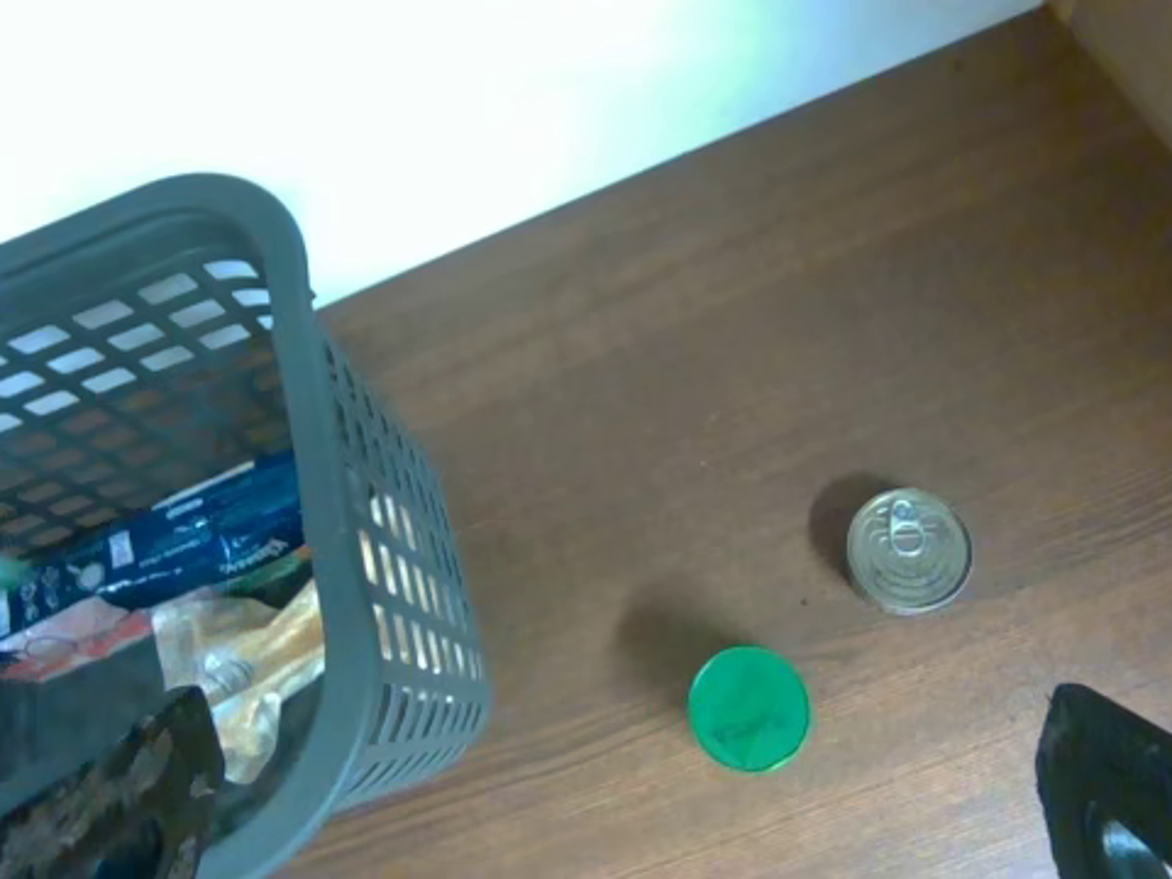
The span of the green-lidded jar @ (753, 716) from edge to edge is 6.5 centimeters.
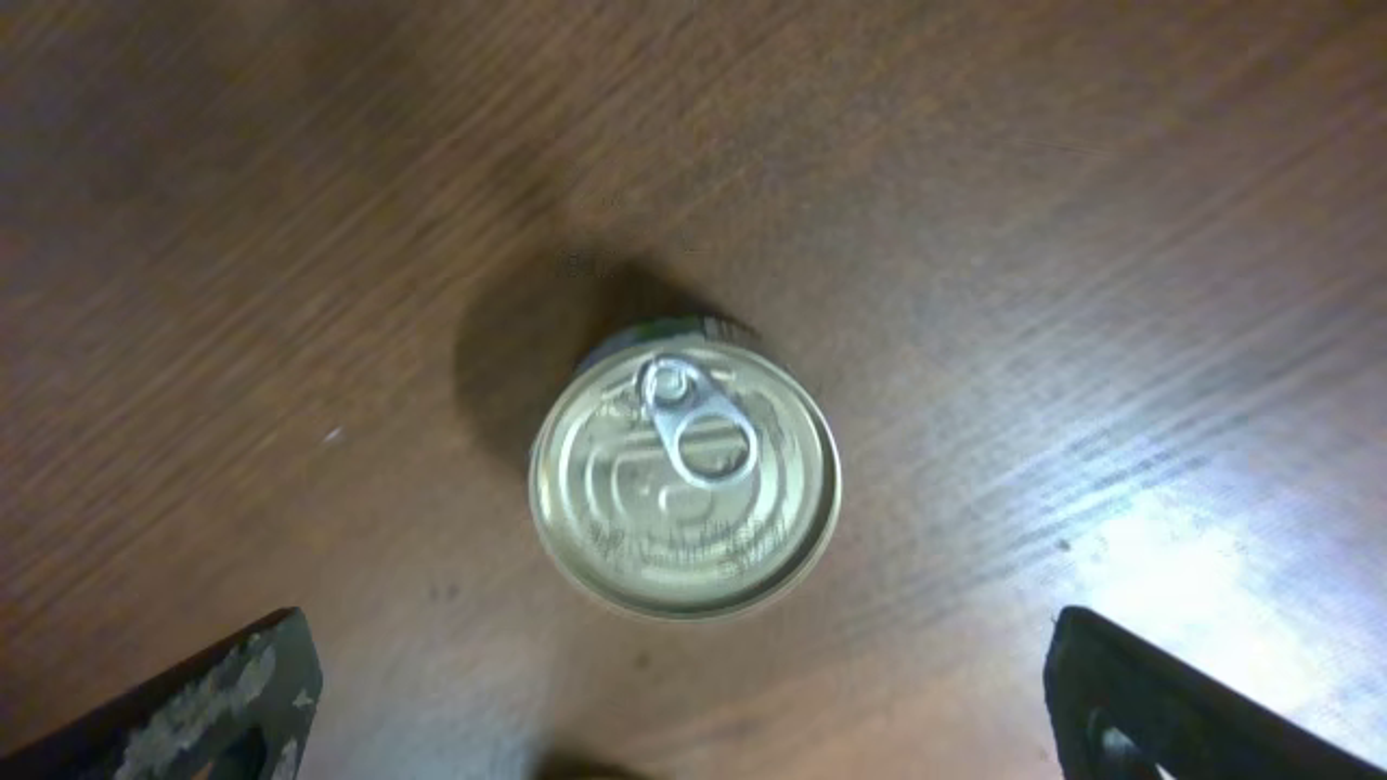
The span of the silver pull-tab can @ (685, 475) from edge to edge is 7.5 centimeters.
